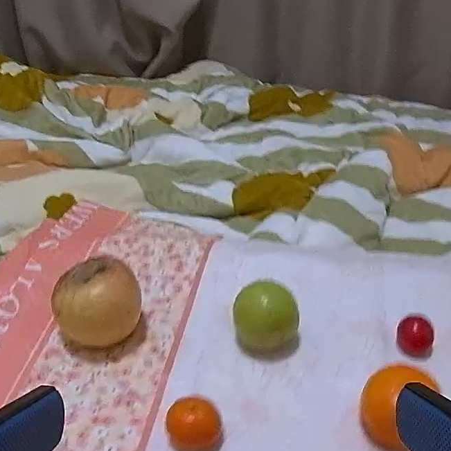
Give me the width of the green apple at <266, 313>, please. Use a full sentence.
From the image, the width of the green apple at <266, 313> is estimated at 5.0 cm.

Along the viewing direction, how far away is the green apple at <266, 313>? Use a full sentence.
The range from the camera to the green apple at <266, 313> is 38.6 cm.

